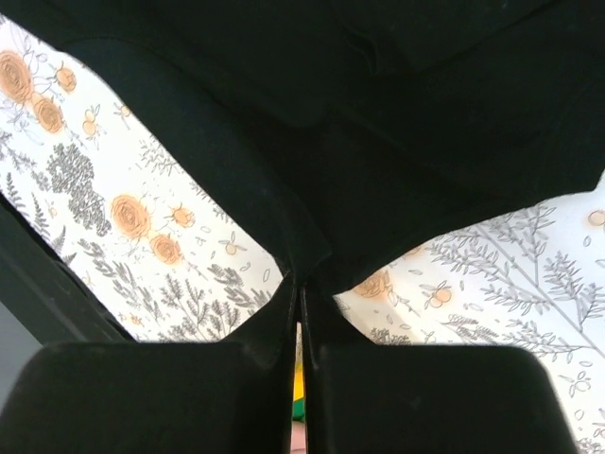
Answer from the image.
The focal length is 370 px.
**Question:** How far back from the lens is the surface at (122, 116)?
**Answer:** About 284 mm.

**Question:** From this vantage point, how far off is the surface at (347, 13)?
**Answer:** About 191 mm.

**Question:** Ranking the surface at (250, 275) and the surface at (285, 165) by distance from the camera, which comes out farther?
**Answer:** The surface at (250, 275).

